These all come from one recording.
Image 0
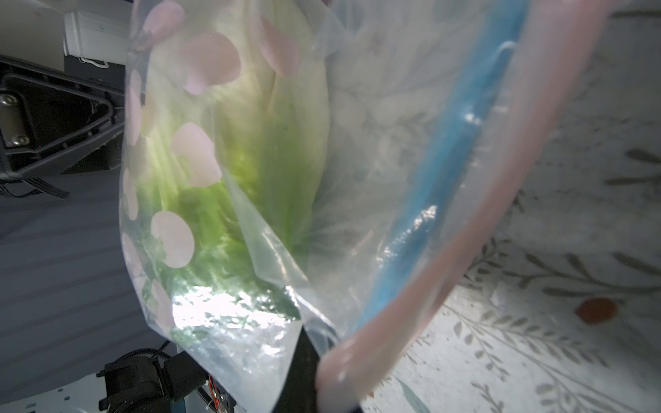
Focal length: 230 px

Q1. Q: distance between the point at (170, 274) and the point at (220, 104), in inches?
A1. 3.0

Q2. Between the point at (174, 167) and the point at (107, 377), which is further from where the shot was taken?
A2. point at (107, 377)

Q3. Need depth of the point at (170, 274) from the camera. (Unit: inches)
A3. 4.3

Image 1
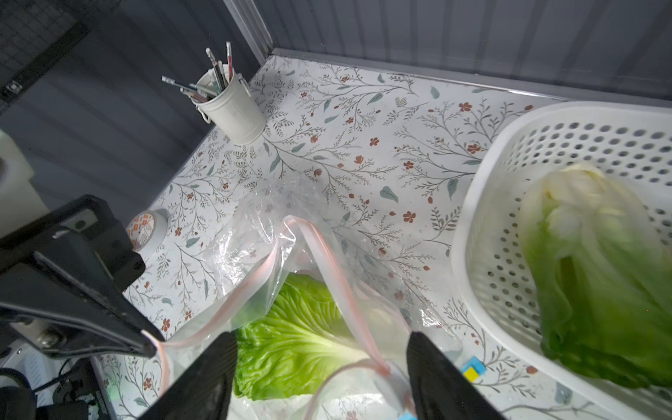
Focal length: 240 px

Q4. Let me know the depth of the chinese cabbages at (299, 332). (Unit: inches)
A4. 8.9

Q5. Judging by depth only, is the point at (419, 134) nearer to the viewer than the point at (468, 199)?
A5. No.

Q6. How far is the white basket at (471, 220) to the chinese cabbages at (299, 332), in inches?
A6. 7.5

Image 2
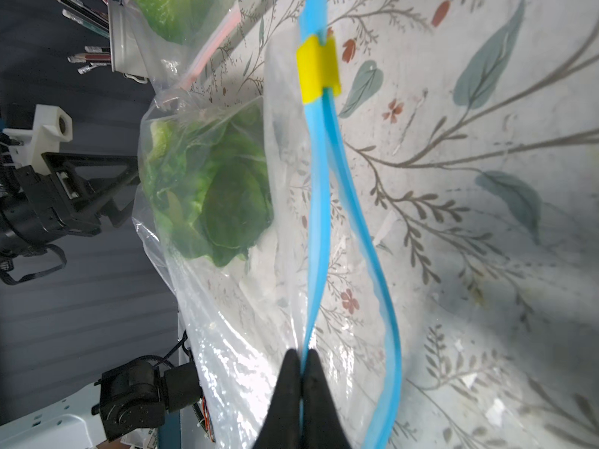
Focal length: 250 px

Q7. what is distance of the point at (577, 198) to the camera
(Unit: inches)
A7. 2.8

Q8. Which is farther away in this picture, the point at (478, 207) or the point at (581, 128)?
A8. point at (478, 207)

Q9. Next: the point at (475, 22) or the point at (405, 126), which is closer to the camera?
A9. point at (475, 22)

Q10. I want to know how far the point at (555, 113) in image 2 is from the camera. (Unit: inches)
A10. 2.9

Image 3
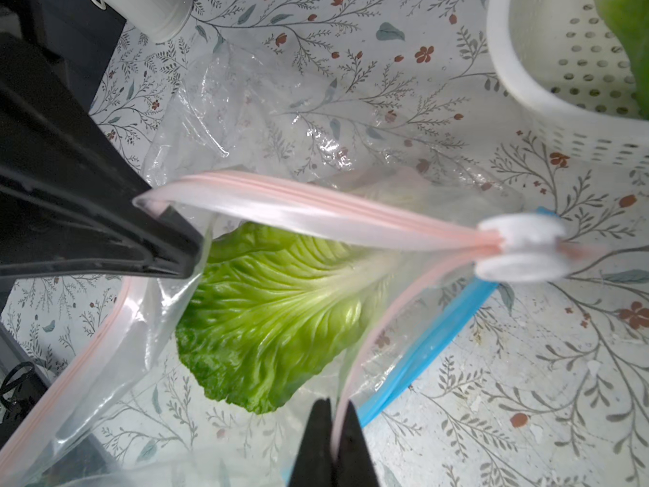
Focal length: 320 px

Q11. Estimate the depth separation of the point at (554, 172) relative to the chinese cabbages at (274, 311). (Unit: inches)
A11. 2.5

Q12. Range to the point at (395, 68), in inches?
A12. 11.7

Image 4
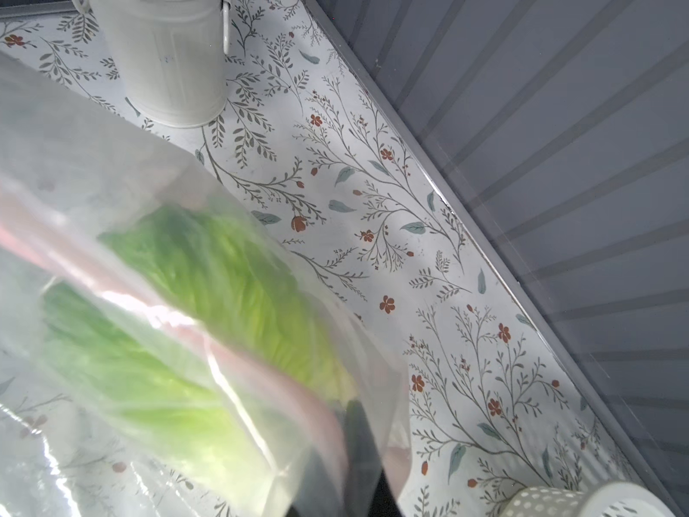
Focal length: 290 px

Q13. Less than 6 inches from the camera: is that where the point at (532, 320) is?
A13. No.

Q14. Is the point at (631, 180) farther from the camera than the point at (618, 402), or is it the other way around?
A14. point at (618, 402)

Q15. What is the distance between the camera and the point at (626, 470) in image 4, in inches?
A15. 12.8

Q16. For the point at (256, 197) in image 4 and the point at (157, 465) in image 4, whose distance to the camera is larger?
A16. point at (256, 197) in image 4

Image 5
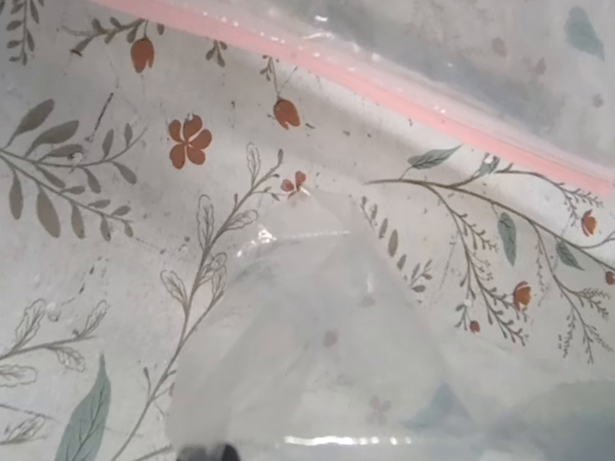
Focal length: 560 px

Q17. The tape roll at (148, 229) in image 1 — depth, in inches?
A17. 18.7

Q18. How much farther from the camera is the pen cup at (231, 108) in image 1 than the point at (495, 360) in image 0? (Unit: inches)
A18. 13.3

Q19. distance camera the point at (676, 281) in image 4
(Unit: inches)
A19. 10.2

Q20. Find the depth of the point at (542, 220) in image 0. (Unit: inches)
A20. 3.4

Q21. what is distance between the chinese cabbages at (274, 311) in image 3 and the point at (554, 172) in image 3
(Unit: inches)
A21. 8.5

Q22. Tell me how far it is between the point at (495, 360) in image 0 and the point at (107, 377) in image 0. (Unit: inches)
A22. 19.3

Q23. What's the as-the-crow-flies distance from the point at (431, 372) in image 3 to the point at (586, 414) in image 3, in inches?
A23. 3.7

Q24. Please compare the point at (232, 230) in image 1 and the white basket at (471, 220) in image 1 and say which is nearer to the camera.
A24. white basket at (471, 220) in image 1

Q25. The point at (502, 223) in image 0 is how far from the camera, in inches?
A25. 3.7

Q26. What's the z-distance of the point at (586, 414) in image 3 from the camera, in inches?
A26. 7.7

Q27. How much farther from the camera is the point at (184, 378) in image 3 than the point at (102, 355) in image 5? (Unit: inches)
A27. 6.5

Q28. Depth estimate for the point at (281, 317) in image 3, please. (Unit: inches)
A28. 6.4

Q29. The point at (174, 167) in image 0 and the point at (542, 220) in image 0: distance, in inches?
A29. 5.7

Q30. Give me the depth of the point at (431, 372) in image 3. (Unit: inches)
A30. 9.4

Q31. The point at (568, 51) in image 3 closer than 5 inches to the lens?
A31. No.

